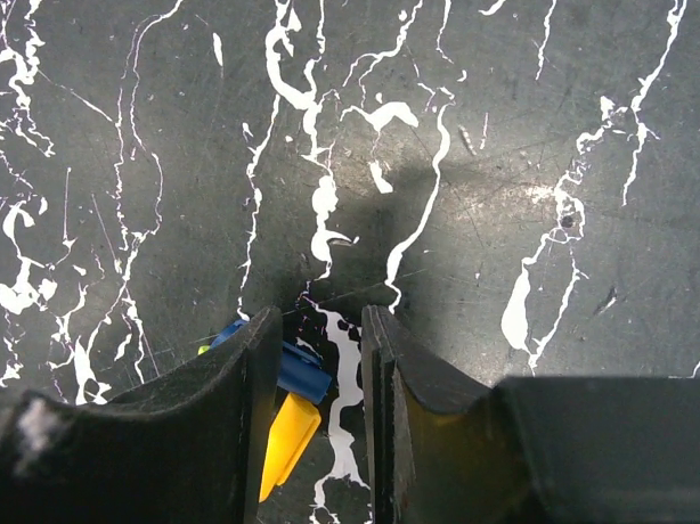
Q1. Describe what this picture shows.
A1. Two dark gripper fingers reach over a black surface with white, crack-like streaks, with a blue and yellow object partly hidden behind the left finger.

Q2. Of the point at (307, 375) and point (403, 492), which is a longer way from the camera?
A2. point at (307, 375)

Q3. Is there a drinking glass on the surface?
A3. No, there is no drinking glass in view.

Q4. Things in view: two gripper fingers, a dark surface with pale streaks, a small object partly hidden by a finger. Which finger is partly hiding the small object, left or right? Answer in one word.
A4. Left

Q5. How far does the point at (285, 442) sit from the point at (307, 375) (cm)? Digits only.
A5. 2.5

Q6. What's the camera's distance to the point at (285, 442) (cm)? Digits only.
A6. 15.4

Q7. If I'm looking through this camera, how far away is point (319, 269) (cm)? Digits only.
A7. 15.4

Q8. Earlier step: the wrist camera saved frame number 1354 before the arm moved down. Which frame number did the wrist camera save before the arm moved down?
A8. Frame 1354

